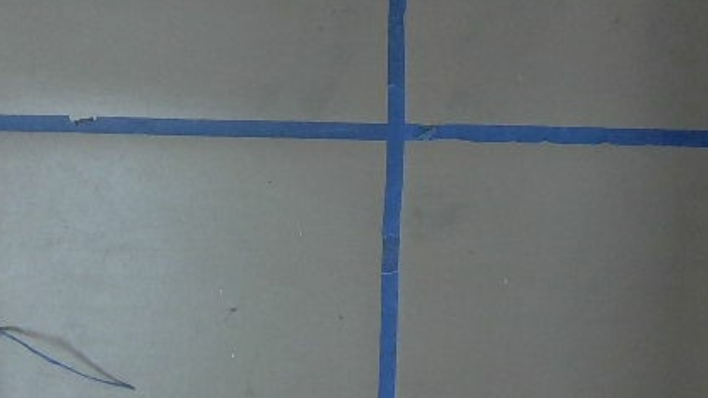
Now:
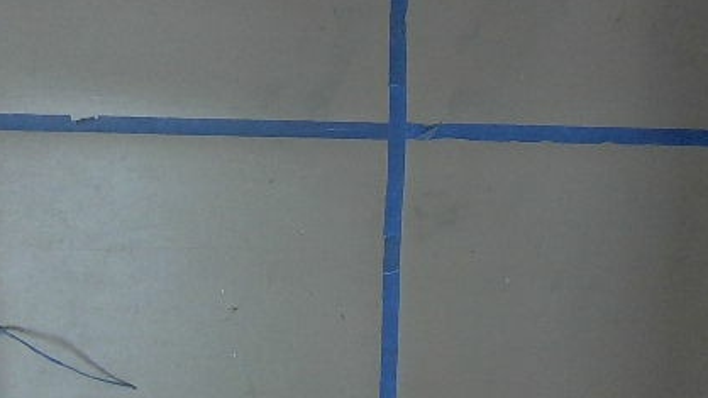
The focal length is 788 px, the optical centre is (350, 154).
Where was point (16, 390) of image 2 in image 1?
[14, 391]
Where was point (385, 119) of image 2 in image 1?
[383, 119]
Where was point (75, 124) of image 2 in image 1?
[74, 125]
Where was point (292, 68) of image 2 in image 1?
[290, 69]
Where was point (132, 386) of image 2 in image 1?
[131, 387]
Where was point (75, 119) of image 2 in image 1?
[74, 119]
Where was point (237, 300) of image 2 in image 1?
[236, 301]
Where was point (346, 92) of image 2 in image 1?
[345, 92]
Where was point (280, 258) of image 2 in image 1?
[279, 258]
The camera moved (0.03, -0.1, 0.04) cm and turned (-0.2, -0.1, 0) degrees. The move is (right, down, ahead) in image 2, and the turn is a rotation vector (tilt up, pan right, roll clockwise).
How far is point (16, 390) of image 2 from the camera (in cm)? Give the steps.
In image 1: (14, 391)
Lens distortion: small
Corrected for the turn = (14, 391) rotated by (0.2, 0.1, 0) degrees = (16, 388)
Shift in y = 388 - 390 = -2 px, too small to triangulate
Depth by eye ≈ 48.2 cm
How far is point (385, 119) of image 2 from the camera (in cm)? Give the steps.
In image 1: (383, 119)
Lens distortion: small
Corrected for the turn = (383, 119) rotated by (0.2, 0.1, 0) degrees = (384, 116)
Shift in y = 116 - 119 = -3 px, too small to triangulate
Depth by eye ≈ 45.8 cm
